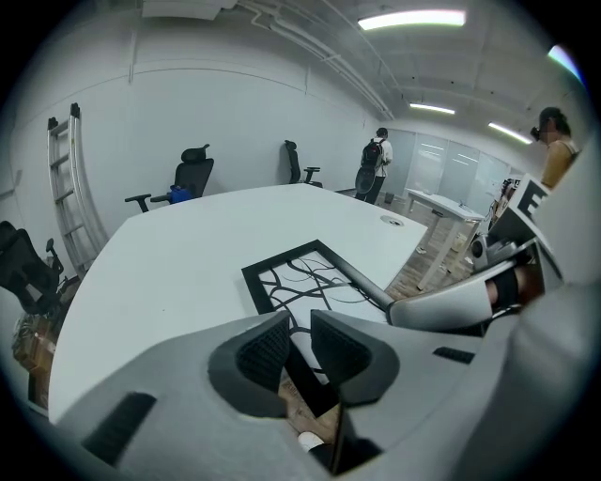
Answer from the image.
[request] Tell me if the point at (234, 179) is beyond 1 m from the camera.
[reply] Yes
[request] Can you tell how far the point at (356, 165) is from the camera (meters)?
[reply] 3.897 m
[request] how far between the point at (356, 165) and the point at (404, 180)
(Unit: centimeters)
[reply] 196.3 cm
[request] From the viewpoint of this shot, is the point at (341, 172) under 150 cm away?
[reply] No
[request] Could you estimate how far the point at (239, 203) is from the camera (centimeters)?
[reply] 42.1 cm
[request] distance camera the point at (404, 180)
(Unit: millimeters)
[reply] 4106 mm
